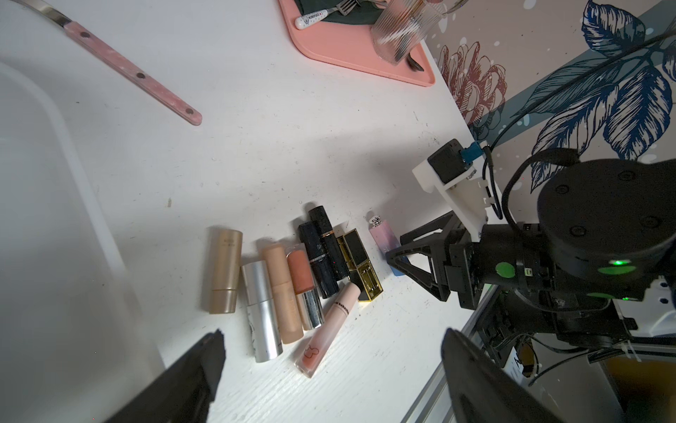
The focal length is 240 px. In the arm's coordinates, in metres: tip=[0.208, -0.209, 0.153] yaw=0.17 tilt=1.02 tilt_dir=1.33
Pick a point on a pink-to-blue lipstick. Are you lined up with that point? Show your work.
Pink-to-blue lipstick: pixel (382, 237)
Where the gripper would land, going straight down: (249, 332)
Gap right in the picture ~ 0.163 m
Gap up in the picture ~ 0.105 m
Picture right, in the arm's axes = (cos(yaw), sin(yaw)) = (cos(0.17), sin(0.17)) = (0.986, 0.169)
Picture up, in the arm's axes = (-sin(yaw), cos(yaw)) = (-0.169, 0.986)
Move = gap right * picture right + gap up * picture up = 0.163 * (0.986, 0.169) + 0.105 * (-0.169, 0.986) = (0.143, 0.131) m
Goal = tip + move = (0.208, -0.209) + (0.143, 0.131) = (0.351, -0.078) m
Length of the move = sqrt(0.143**2 + 0.131**2) = 0.194 m
Lined up (within 0.02 m)? 0.194 >= 0.02, so no
